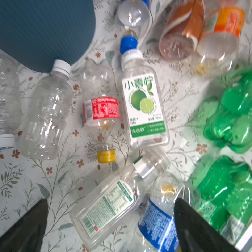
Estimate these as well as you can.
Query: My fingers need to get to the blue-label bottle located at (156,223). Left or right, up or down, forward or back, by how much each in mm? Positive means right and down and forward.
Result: +62, +99, +49
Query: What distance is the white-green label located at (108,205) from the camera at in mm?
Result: 188
